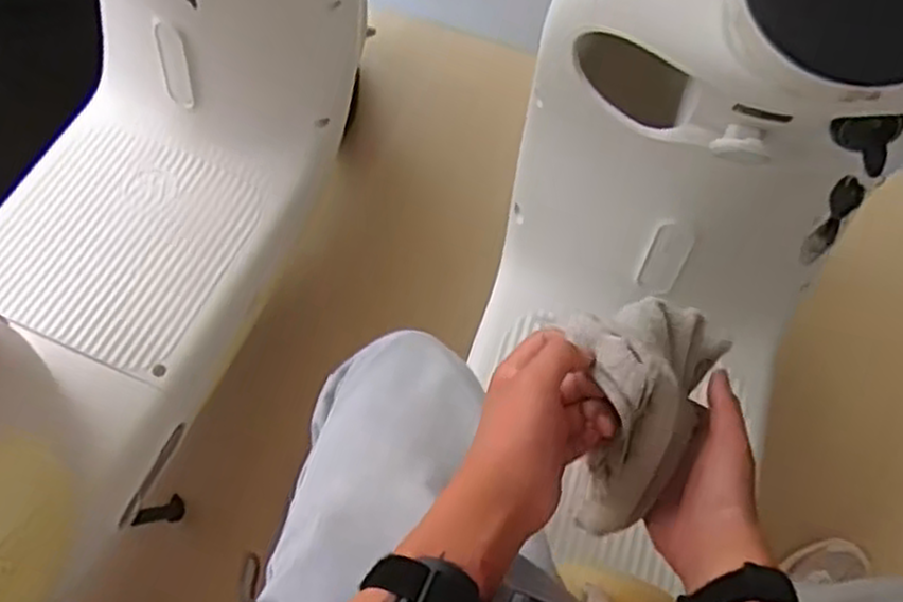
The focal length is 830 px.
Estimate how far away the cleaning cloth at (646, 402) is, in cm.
54.6
